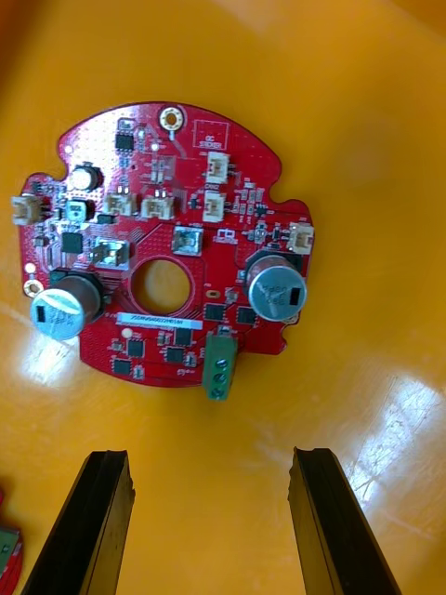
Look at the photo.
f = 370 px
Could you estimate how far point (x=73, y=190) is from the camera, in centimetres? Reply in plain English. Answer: I'd estimate 10.8 centimetres.
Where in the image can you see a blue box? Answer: No blue box in view, so I can't say.
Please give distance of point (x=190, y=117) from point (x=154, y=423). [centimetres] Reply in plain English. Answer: Roughly 10.4 centimetres in a straight line.
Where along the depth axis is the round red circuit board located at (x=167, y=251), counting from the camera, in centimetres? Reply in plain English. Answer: Looks like 11.4 centimetres.
